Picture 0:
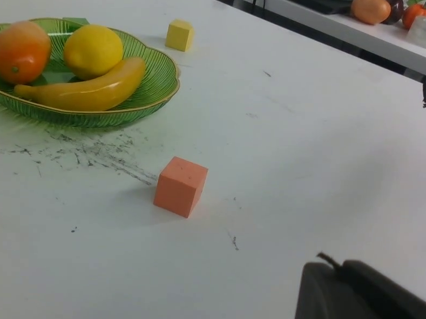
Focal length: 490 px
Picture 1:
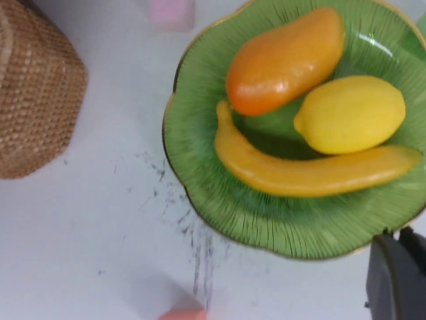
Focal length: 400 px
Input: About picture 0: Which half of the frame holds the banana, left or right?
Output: Left
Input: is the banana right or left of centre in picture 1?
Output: Right
